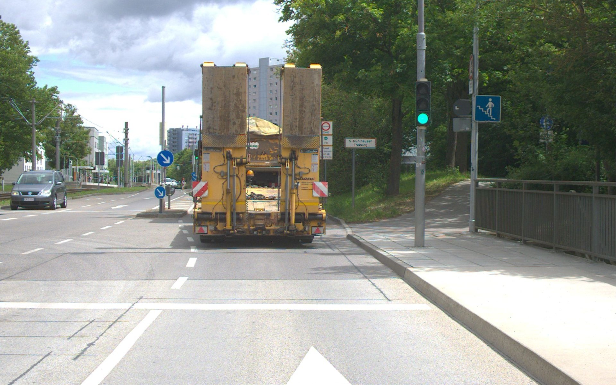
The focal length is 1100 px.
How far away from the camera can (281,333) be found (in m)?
10.6

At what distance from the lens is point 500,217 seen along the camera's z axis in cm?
2300

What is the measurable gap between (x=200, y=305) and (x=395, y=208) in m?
22.2

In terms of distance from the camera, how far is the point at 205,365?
8.80 meters

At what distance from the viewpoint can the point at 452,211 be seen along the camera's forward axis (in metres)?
32.7

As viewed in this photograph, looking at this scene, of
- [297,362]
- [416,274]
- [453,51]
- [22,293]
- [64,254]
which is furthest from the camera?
[453,51]

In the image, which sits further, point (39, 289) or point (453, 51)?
point (453, 51)

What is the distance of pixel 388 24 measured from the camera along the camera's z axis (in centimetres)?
3426

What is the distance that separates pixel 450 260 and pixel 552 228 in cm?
270

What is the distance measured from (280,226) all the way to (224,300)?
760 centimetres

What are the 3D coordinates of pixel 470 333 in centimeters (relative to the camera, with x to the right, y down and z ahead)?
(159, 138, 1057)

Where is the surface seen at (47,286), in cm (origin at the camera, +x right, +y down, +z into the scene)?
(-341, 129, 1450)

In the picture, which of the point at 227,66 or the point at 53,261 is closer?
the point at 53,261

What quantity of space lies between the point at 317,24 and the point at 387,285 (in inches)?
809

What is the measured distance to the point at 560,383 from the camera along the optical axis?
25.1ft

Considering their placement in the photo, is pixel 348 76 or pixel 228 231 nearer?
pixel 228 231

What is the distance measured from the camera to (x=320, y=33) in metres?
34.3

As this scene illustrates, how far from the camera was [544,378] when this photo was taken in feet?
26.5

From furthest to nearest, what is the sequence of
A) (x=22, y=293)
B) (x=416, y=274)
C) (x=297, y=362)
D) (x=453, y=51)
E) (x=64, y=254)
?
(x=453, y=51) → (x=64, y=254) → (x=416, y=274) → (x=22, y=293) → (x=297, y=362)

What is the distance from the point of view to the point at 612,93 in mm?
19644

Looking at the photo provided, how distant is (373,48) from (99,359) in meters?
26.2

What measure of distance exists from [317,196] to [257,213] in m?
1.16

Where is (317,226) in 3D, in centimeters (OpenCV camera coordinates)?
(21, 70, 2060)
